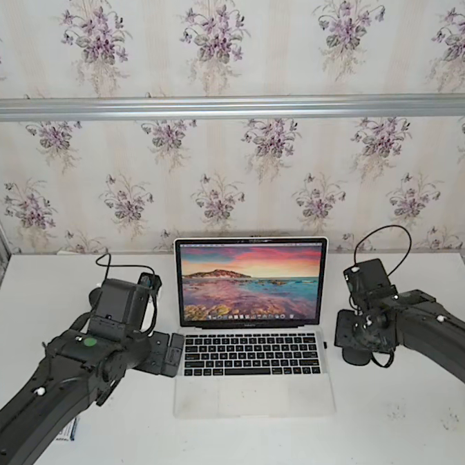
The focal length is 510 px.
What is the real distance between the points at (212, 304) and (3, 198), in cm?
54.6
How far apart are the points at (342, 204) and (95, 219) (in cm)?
58.4
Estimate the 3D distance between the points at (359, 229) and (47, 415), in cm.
93.0
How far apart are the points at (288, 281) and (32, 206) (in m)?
0.618
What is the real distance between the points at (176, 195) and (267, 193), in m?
0.209
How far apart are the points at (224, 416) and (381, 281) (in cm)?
38.7
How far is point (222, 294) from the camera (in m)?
1.040
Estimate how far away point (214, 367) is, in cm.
101.7
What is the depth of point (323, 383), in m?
0.995
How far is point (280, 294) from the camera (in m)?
1.044
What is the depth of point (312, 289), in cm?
103.7
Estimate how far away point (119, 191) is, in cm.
114.6
